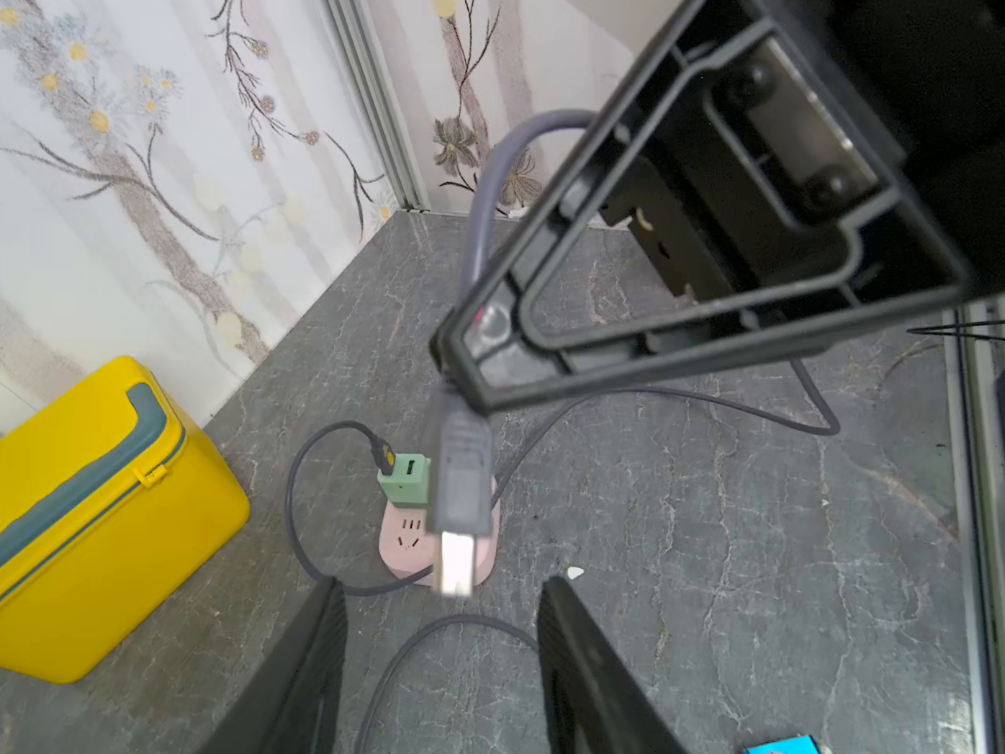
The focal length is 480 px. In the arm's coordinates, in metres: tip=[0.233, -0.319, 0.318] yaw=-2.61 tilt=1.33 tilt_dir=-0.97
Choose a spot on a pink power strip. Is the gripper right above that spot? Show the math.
Pink power strip: pixel (402, 540)
Going straight down, the gripper lands: below the image
Gap right in the image: about -0.101 m
Gap up in the image: about 0.158 m
Image right, in the arm's axes = (cos(yaw), sin(yaw)) = (cos(-2.61), sin(-2.61)) = (-0.862, -0.507)
Image up, in the arm's axes = (-sin(yaw), cos(yaw)) = (0.507, -0.862)
Move = gap right * image right + gap up * image up = -0.101 * (-0.862, -0.507) + 0.158 * (0.507, -0.862) = (0.167, -0.085) m
Target = tip + move = (0.233, -0.319) + (0.167, -0.085) = (0.400, -0.404) m
Distance to move = sqrt(0.167^2 + (-0.085)^2) = 0.187 m
Lined up (within 0.02 m)? 0.187 >= 0.02, so no
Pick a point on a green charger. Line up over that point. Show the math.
Green charger: pixel (406, 480)
Going straight down, the gripper lands: below the image
Gap right in the image: about -0.086 m
Gap up in the image: about 0.184 m
Image right, in the arm's axes = (cos(yaw), sin(yaw)) = (cos(-2.61), sin(-2.61)) = (-0.862, -0.507)
Image up, in the arm's axes = (-sin(yaw), cos(yaw)) = (0.507, -0.862)
Move = gap right * image right + gap up * image up = -0.086 * (-0.862, -0.507) + 0.184 * (0.507, -0.862) = (0.167, -0.115) m
Target = tip + move = (0.233, -0.319) + (0.167, -0.115) = (0.400, -0.434) m
Distance to move = sqrt(0.167^2 + (-0.115)^2) = 0.203 m
Lined up to begin with (within 0.02 m)? 0.203 >= 0.02, so no
